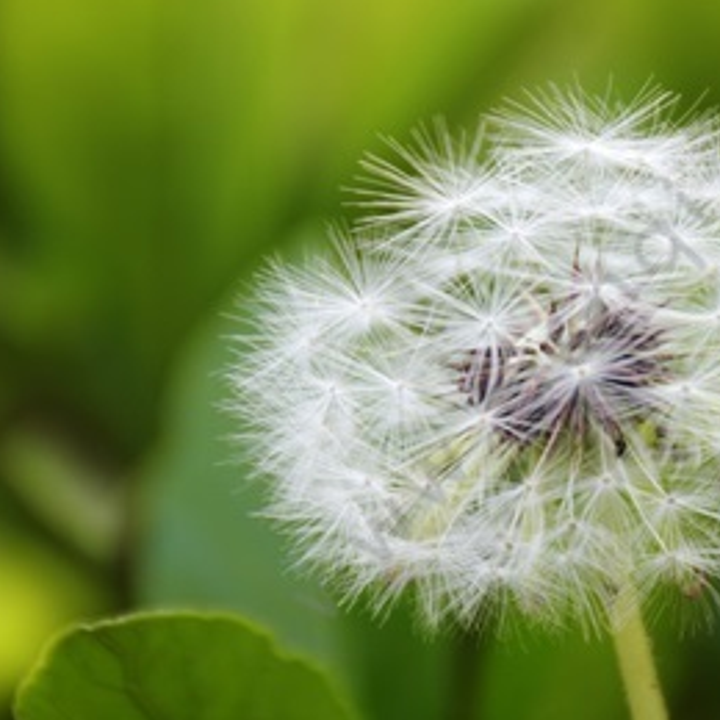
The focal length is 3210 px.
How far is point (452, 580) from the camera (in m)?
0.21
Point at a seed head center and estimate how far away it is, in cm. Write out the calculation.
Location: (569, 372)
Endpoints: (466, 397), (663, 350)
Apparent span = √((663 − 466)² + (397 − 350)²) = 203 px
Actual span ≈ 1.3 cm
Distance = focal length × actual span ÷ apparent span = 3210 × 1.3 ÷ 203 = 20.6 cm
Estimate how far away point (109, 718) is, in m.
0.21
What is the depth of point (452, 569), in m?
0.21
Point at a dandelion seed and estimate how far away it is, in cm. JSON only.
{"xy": [569, 364], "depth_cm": 20.3}
